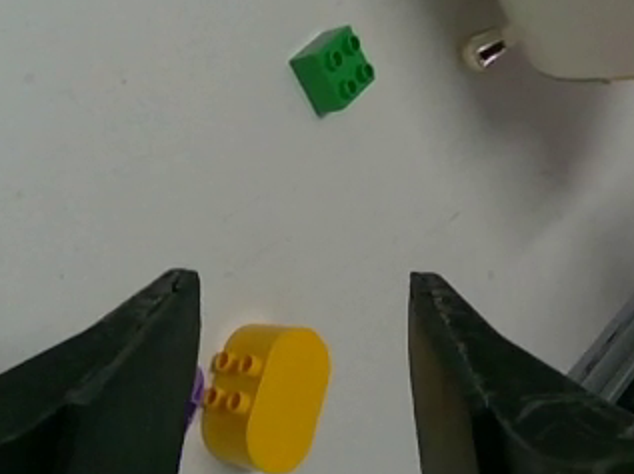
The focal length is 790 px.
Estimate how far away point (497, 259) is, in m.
0.513
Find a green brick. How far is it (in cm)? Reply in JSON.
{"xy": [333, 71], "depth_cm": 38.5}
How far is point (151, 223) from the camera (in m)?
0.328
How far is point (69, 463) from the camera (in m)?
0.077
